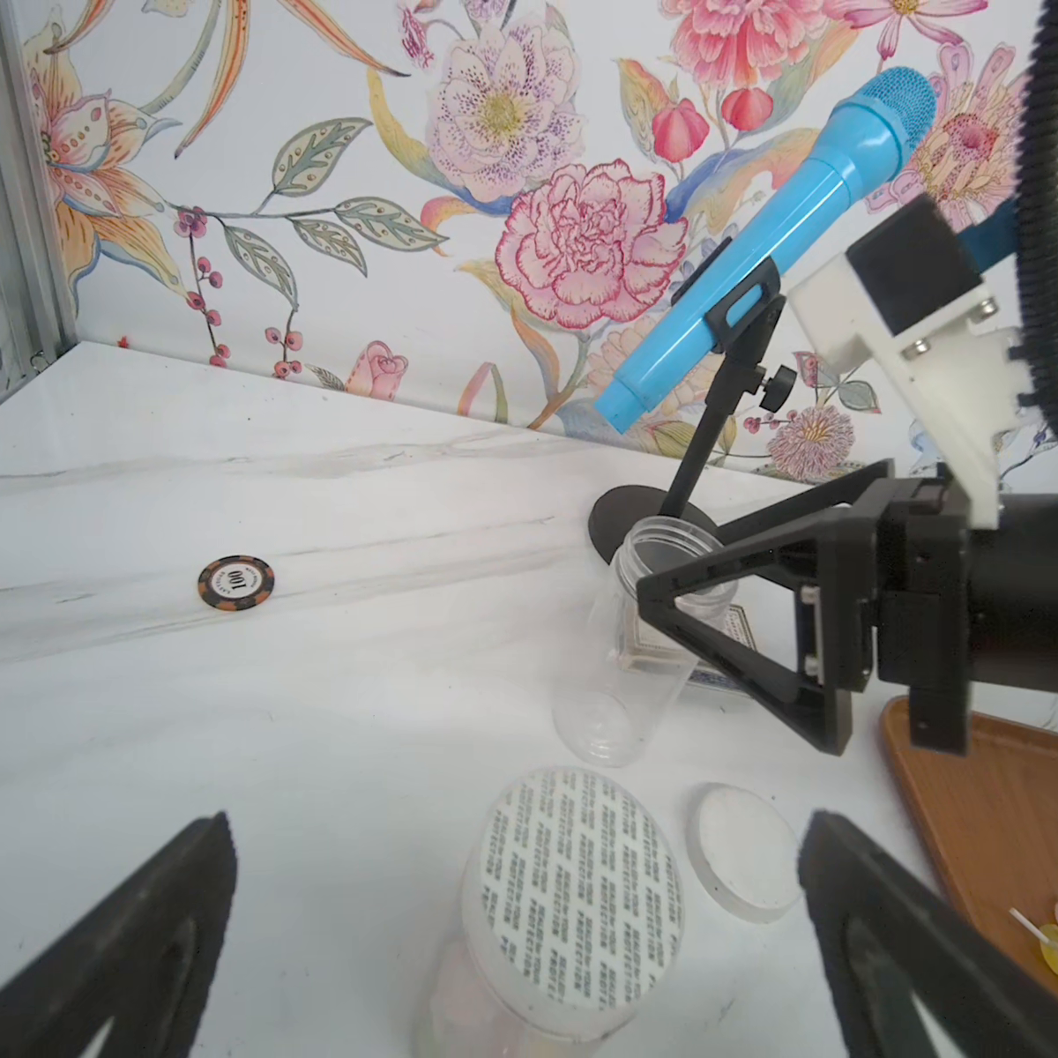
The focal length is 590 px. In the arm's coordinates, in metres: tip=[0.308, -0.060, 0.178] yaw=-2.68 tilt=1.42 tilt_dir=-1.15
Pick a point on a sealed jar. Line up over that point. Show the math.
Sealed jar: pixel (575, 905)
Spot straight below the gripper: below the image
Offset right in the image ~ 0.027 m
Offset up in the image ~ 0.016 m
Image right, in the arm's axes = (cos(yaw), sin(yaw)) = (cos(-2.68), sin(-2.68)) = (-0.895, -0.445)
Image up, in the arm's axes = (-sin(yaw), cos(yaw)) = (0.445, -0.895)
Move = offset right * image right + offset up * image up = 0.027 * (-0.895, -0.445) + 0.016 * (0.445, -0.895) = (-0.017, -0.026) m
New position = tip + move = (0.308, -0.060) + (-0.017, -0.026) = (0.291, -0.086) m
Distance to move = sqrt((-0.017)**2 + (-0.026)**2) = 0.031 m
Lined up before moving (within 0.02 m)? 0.031 >= 0.02, so no
